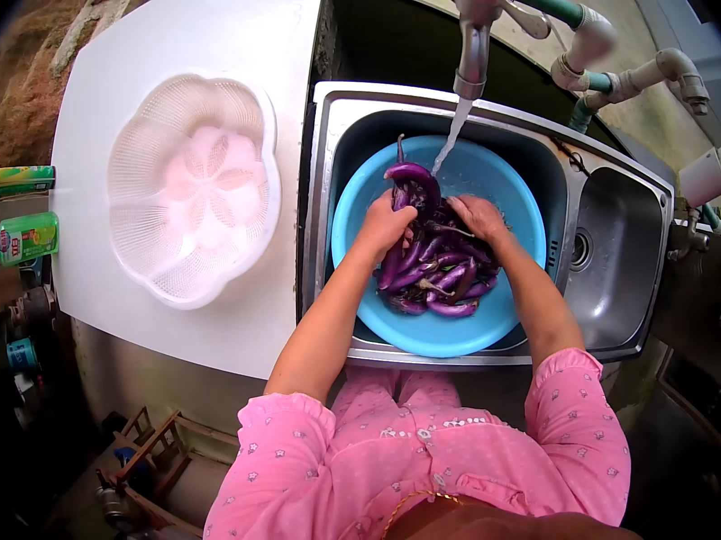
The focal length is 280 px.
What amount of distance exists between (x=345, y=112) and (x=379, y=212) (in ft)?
0.513

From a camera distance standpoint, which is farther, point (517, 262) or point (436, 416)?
point (517, 262)

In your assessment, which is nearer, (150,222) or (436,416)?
(436,416)

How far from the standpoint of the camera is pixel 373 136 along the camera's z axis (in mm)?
411

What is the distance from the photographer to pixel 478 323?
463mm

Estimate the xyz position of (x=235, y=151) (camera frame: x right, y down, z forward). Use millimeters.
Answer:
(-175, -165, 333)

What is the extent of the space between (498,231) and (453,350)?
0.207 metres

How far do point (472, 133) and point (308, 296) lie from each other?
1.287 ft

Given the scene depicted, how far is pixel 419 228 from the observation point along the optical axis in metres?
0.480

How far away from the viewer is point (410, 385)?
58.2 centimetres

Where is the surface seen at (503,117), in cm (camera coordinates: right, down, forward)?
(21.1, -22.4, 32.4)

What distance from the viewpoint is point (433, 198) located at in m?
0.407

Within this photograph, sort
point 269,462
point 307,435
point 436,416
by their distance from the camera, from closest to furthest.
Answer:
point 269,462 → point 307,435 → point 436,416

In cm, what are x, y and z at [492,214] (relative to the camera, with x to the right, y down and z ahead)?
(22.5, -9.4, 43.1)

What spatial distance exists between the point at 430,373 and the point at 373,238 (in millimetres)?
387

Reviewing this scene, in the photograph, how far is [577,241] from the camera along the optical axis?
1.783 feet

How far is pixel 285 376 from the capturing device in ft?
0.928

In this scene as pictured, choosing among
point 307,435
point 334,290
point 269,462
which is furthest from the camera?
point 334,290

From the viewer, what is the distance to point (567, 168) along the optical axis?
13.36 inches

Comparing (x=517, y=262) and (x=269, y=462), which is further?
(x=517, y=262)

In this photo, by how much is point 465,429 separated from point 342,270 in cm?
23.2

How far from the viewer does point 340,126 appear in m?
0.356

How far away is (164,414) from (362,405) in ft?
5.462
